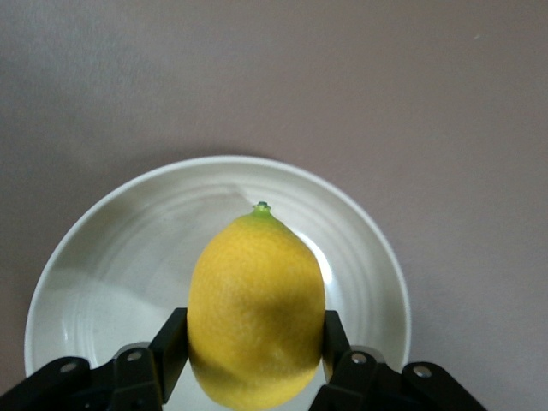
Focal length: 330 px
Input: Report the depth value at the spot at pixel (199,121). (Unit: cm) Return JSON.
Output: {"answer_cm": 18.3}
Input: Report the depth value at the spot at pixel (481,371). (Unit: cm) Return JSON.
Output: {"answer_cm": 22.8}
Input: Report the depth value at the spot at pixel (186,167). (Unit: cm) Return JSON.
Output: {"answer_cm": 15.7}
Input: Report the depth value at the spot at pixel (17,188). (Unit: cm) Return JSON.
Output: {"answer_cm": 17.4}
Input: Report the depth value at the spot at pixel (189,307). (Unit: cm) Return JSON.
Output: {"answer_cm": 14.1}
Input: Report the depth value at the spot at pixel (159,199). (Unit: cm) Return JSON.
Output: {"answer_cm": 16.9}
